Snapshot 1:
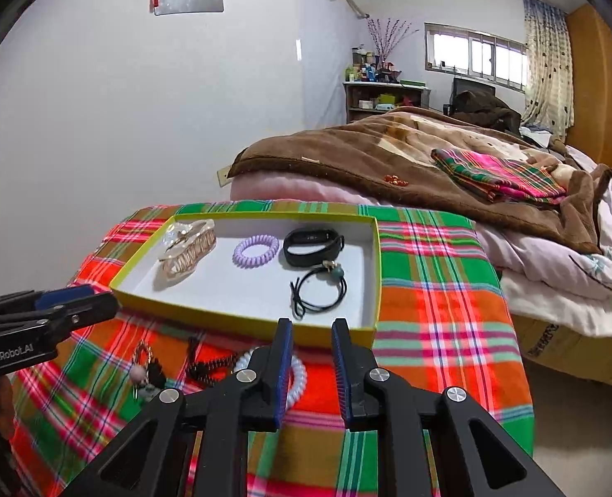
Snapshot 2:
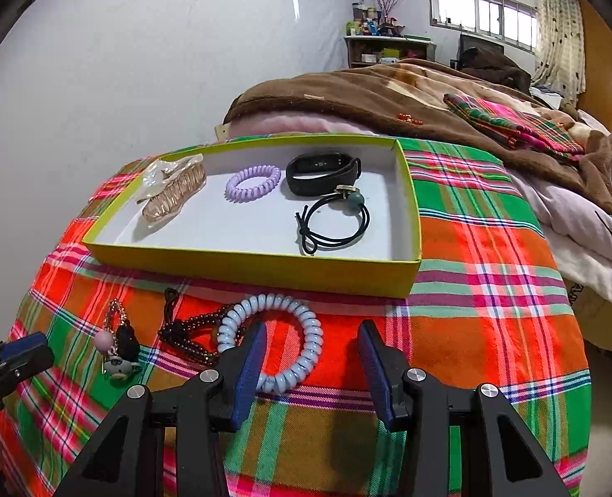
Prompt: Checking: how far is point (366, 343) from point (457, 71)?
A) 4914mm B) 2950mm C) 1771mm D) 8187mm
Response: C

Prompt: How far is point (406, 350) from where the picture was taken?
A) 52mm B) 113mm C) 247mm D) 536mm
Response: B

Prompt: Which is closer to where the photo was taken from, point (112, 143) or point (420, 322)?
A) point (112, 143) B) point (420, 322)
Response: B

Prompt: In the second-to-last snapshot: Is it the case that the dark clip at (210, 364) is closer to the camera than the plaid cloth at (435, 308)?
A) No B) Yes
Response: B

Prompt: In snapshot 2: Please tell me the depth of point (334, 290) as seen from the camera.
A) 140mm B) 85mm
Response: A

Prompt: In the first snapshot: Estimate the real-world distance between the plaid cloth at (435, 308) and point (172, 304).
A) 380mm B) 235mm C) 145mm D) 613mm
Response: B

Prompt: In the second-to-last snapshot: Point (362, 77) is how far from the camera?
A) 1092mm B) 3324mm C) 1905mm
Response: C

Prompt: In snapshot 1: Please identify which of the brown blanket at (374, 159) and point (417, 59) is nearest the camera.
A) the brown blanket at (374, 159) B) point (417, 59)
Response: A

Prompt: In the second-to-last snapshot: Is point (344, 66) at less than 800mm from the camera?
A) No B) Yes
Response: A

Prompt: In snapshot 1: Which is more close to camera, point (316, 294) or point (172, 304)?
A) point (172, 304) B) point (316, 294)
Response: A

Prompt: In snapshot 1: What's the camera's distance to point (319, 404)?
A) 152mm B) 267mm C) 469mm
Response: A

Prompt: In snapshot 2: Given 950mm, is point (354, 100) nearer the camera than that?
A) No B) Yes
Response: B

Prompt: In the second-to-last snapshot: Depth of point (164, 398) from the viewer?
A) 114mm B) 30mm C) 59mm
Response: C

